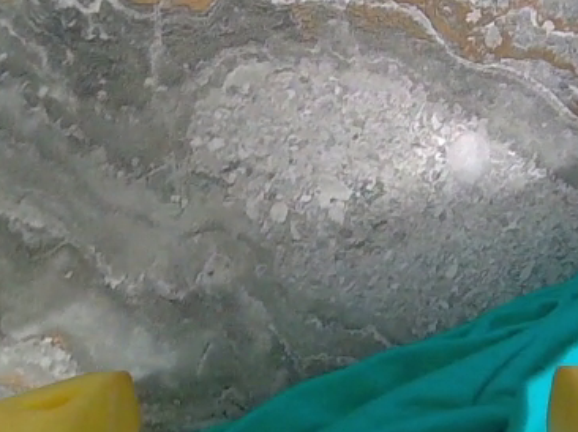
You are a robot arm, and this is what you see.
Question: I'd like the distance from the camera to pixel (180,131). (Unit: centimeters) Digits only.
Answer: 11.7

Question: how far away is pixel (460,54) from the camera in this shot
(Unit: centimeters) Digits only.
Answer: 13.6

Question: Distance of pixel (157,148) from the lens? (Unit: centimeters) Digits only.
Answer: 11.6

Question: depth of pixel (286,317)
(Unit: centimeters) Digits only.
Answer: 13.1

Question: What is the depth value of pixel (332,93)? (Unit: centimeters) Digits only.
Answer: 12.7

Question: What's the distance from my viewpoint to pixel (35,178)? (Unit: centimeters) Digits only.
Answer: 11.0

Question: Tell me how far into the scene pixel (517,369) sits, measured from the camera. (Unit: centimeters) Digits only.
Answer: 11.3

